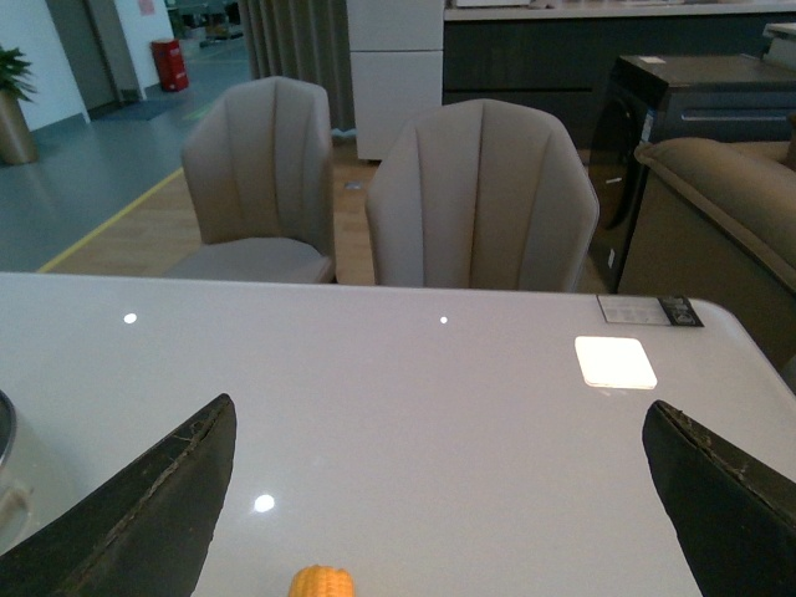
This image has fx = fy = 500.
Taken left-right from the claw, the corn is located 5.9 cm to the left.
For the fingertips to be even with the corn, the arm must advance 13.8 cm.
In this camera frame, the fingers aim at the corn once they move down.
